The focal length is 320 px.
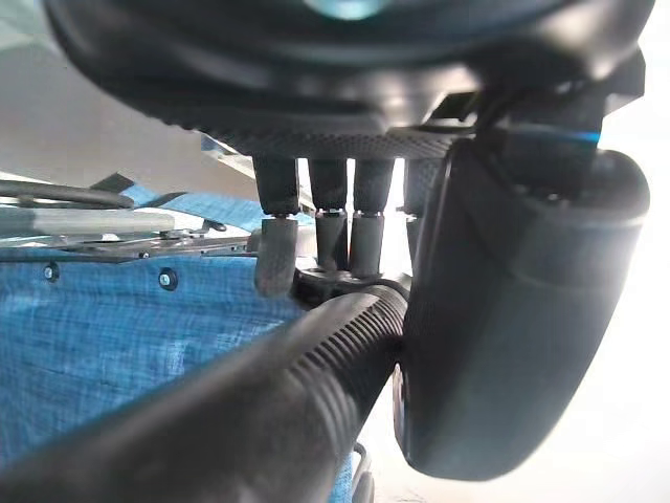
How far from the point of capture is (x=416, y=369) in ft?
0.313

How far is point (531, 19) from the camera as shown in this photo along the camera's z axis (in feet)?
0.160

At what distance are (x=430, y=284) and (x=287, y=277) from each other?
0.253 ft

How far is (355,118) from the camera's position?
6.5cm

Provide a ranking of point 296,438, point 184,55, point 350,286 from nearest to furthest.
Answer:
point 184,55 → point 296,438 → point 350,286

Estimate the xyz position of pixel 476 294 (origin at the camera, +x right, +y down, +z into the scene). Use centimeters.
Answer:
(2.9, 0.7, 7.3)

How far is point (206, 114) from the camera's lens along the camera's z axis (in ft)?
0.213

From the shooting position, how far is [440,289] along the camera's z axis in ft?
0.246

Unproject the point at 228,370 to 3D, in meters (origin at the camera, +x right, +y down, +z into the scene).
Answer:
(-0.033, 0.029, 0.086)

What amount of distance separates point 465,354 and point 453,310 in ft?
0.042

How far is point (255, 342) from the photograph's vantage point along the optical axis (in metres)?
0.101

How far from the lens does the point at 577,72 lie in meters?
0.053

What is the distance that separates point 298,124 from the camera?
0.218ft

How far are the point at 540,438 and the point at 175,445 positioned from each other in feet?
0.314

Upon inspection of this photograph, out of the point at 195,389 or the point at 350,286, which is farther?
the point at 350,286

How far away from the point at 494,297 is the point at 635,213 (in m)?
0.029

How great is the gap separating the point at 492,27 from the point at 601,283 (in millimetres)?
49

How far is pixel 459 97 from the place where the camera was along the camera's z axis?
0.061 meters

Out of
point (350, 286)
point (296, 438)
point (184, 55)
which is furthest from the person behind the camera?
point (350, 286)

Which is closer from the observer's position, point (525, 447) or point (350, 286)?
point (525, 447)

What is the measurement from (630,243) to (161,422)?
9.9cm

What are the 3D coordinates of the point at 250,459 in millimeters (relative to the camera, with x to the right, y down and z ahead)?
(-22, 43, 69)
